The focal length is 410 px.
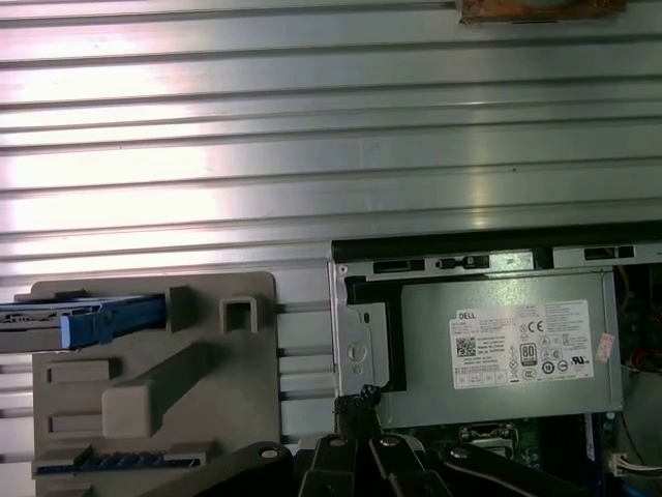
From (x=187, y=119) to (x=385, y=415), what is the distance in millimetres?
310

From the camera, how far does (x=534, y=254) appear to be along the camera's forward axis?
21.1 cm

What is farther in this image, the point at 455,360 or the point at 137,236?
the point at 137,236

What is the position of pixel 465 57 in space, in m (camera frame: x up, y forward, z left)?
(0.185, 0.385, -0.128)

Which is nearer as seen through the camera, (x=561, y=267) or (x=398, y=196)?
(x=561, y=267)

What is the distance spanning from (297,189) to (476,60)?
0.210 m

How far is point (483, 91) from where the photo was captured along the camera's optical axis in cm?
38.5

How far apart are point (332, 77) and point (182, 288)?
23.6 cm

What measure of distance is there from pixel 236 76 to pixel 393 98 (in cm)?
14.8

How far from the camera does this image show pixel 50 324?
0.712 ft

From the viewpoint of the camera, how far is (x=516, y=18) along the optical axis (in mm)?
381

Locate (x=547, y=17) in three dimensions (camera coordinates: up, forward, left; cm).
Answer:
(22.3, 38.2, -20.5)

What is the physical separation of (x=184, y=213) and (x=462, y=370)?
276mm

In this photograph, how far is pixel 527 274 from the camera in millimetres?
220

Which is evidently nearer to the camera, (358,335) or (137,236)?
(358,335)

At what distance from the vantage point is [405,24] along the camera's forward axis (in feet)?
1.257

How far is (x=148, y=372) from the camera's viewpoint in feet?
0.855

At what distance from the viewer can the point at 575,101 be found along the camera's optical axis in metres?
0.387

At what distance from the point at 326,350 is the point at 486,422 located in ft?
0.574

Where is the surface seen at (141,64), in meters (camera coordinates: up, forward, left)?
(0.175, 0.377, 0.177)

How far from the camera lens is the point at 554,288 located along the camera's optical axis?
0.722 ft
